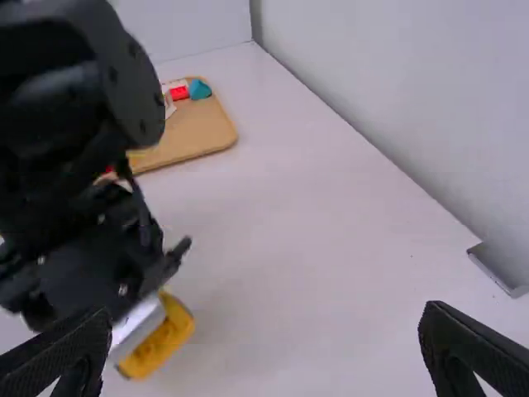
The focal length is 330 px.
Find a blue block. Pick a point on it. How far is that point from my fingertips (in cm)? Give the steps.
Where the fingertips would meet: at (267, 321), depth ≈ 9.5 cm
Blue block: at (199, 90), depth ≈ 62.9 cm
Forward = object depth - fingertip depth = 62.9 - 9.5 = 53.4 cm
Right of the fingertips ≈ -12.9 cm
Down from the fingertips ≈ -25.2 cm
Straight-line distance = √(forward² + right² + down²) = √(53.4² + (-12.9)² + (-25.2)²) = 60.4 cm
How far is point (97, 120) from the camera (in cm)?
14.2
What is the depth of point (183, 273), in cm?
36.9
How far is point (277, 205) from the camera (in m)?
0.433
